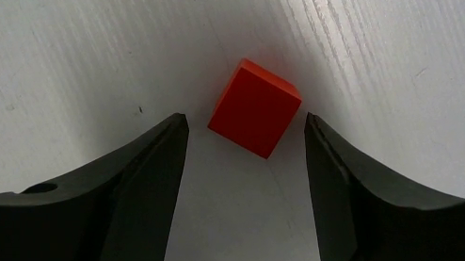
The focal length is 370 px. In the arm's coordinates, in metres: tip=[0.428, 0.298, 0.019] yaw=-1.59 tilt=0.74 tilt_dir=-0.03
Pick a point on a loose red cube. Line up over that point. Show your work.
Loose red cube: pixel (255, 107)
Spot straight below the gripper: (245, 123)
Error right in the picture ≈ 0.004 m
Error up in the picture ≈ 0.010 m
Picture right, in the arm's axes = (cos(yaw), sin(yaw)) = (cos(-1.59), sin(-1.59)) = (-0.019, -1.000)
Picture up, in the arm's axes = (-sin(yaw), cos(yaw)) = (1.000, -0.019)
Move = error right × picture right + error up × picture up = 0.004 × (-0.019, -1.000) + 0.010 × (1.000, -0.019) = (0.010, -0.004) m
Target = tip + move = (0.428, 0.298) + (0.010, -0.004) = (0.438, 0.294) m
Distance to move = √(0.010² + (-0.004)²) = 0.011 m
Lined up already (within 0.02 m)? 0.011 < 0.02, so yes
